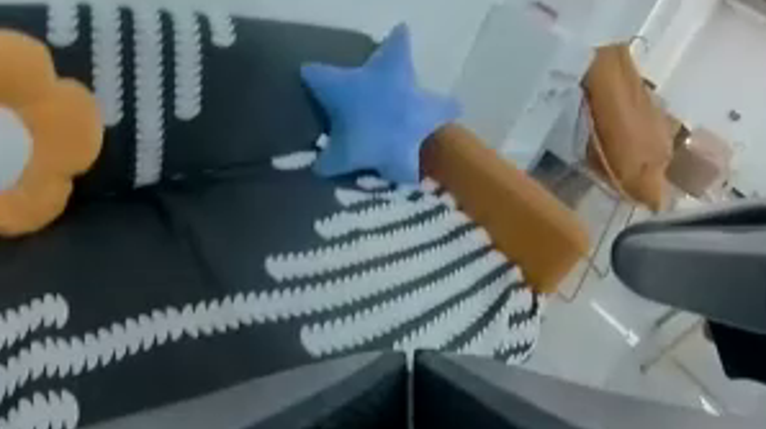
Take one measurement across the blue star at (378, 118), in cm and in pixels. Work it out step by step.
Actual size ≈ 27.1 cm
Endpoints: (357, 68), (404, 181)
Apparent size = √((404 − 357)² + (181 − 68)²) = 122 px
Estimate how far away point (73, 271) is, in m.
0.437
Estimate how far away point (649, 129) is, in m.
1.360
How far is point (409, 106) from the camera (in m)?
0.782
